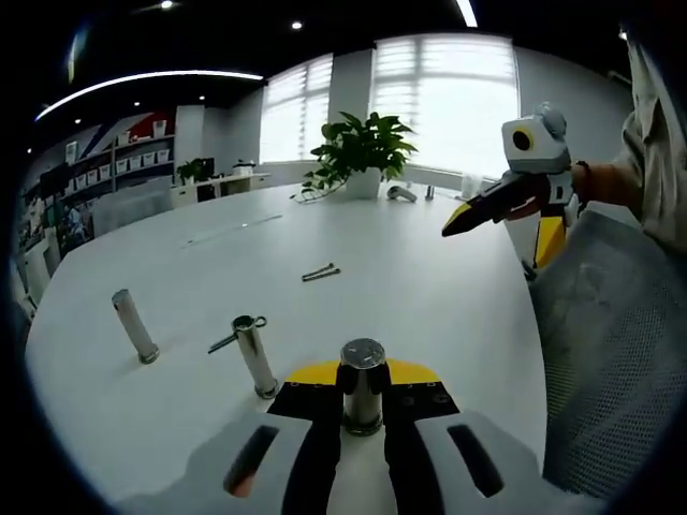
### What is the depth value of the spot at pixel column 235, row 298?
22.7 cm

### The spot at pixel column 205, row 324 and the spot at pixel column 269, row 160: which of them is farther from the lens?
the spot at pixel column 269, row 160

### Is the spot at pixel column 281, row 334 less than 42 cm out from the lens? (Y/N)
Y

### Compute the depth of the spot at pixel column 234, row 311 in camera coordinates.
20.6 cm

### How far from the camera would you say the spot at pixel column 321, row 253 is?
35.6 cm

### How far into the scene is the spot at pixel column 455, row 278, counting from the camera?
30.2 cm

